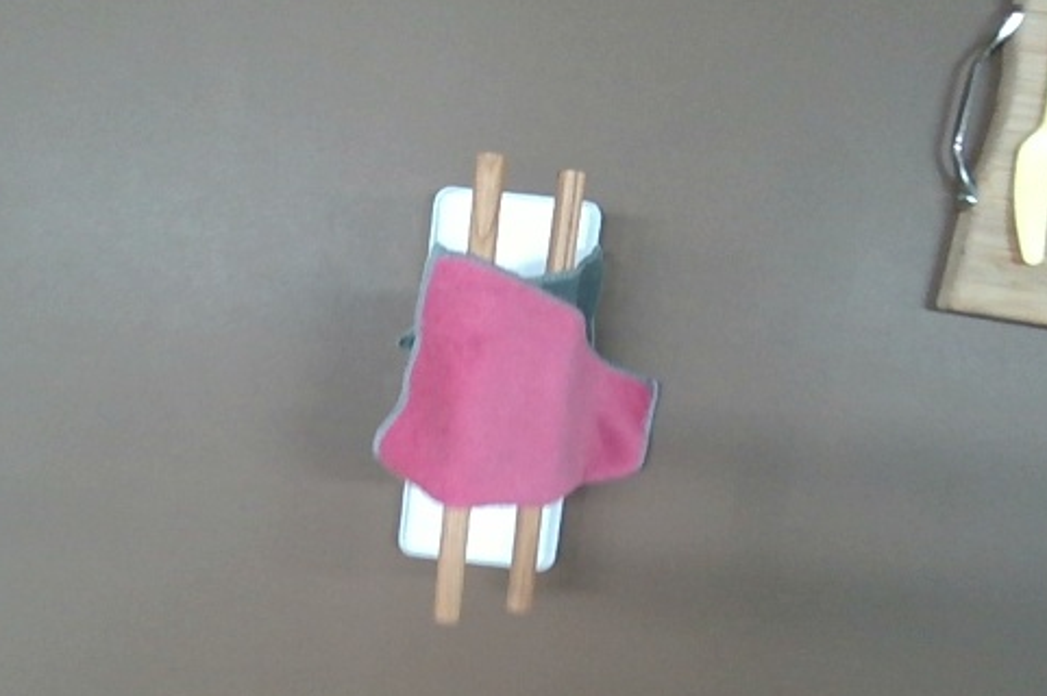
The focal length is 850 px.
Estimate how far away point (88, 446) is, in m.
0.577
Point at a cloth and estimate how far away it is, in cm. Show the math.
Position in the image: (512, 414)
Opposite edges: (493, 503), (555, 299)
Apparent span = √((555 - 493)² + (503 - 299)²) = 213 px
Physical span ≈ 11.3 cm
Distance from the camera = focal length · physical span / apparent span = 850 · 11.3 / 213 = 45.1 cm
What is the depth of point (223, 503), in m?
0.580
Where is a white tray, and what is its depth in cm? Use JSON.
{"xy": [525, 214], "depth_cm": 53.4}
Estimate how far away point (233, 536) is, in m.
0.583
